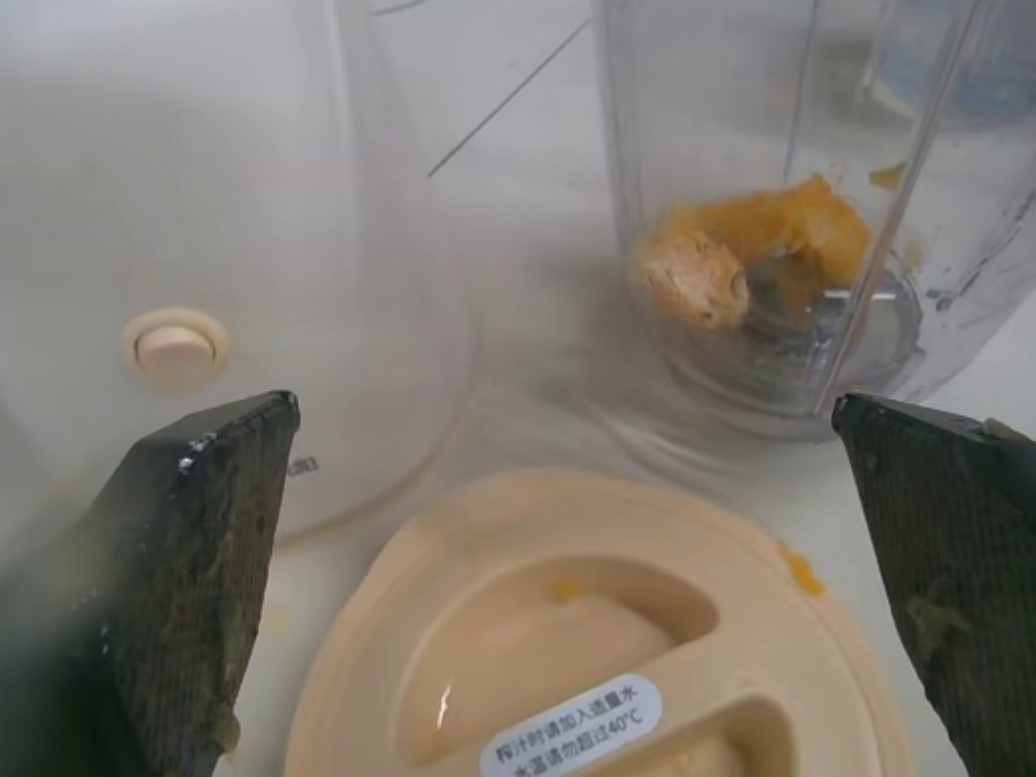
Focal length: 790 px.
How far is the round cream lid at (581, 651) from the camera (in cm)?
17.4
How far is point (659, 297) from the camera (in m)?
0.215
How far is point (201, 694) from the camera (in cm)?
6.9
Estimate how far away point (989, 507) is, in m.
0.069
